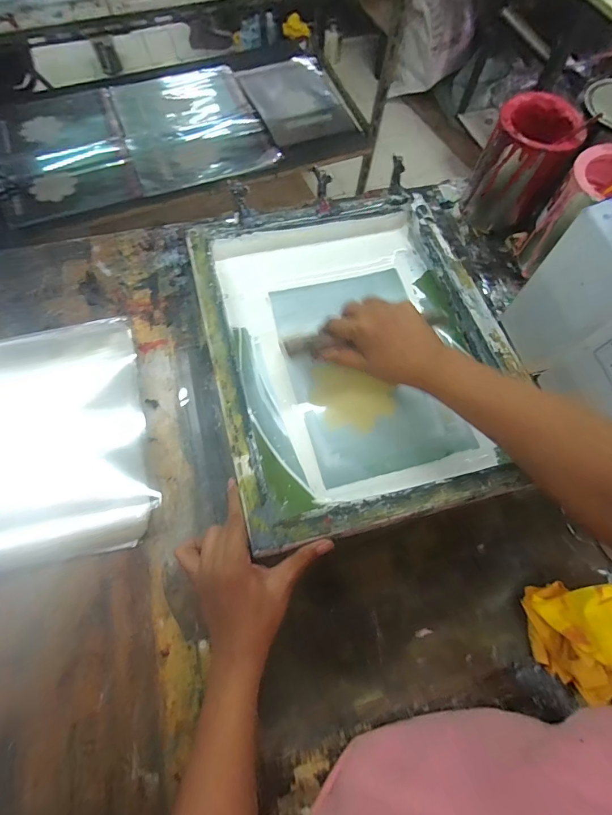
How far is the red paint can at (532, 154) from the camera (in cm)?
58.1
